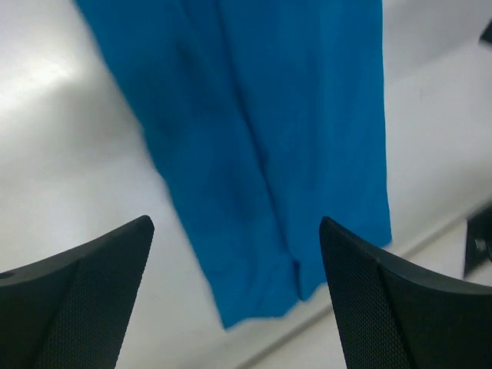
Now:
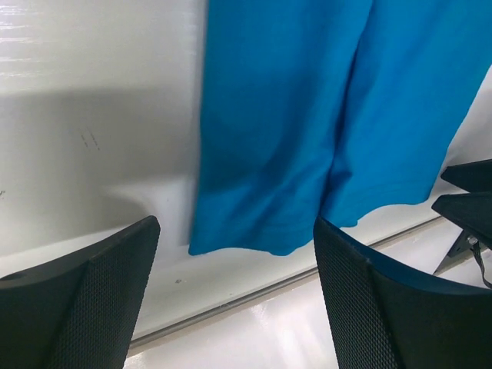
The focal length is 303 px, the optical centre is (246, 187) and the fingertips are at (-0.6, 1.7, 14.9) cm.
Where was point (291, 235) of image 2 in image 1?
[286, 299]
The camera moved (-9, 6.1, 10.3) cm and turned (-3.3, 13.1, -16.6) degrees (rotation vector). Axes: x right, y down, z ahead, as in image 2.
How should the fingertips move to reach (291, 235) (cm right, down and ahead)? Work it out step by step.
Match in image 1: (286, 299)
Lens distortion: small
Without the rotation = (286, 299) rotated by (3.3, -13.1, 16.6) degrees = (186, 277)
Parallax in x = 186 - 291 = -105 px
Pixels from centre = 186 - 246 = -60 px
Depth = (focal length × move right - pixels from centre × move ahead) / parallax = (303 × (-9) - (-60) × 10.3) / (-105) = (-2727 - (-618)) / (-105) = -2109 / (-105) = 20.1 cm
Right of the camera = (x - centre x) × depth / focal length = (291 - 246) × 20.1 / 303 = 3.0 cm
Down from the camera = (y - centre y) × depth / focal length = (235 - 187) × 20.1 / 303 = 3.2 cm
From the fingertips = (right, down, depth) - fingertips = (3.0, 3.2, 20.1) - (-0.6, 1.7, 14.9) = (3.6, 1.5, 5.2) cm
Between the fingers? no
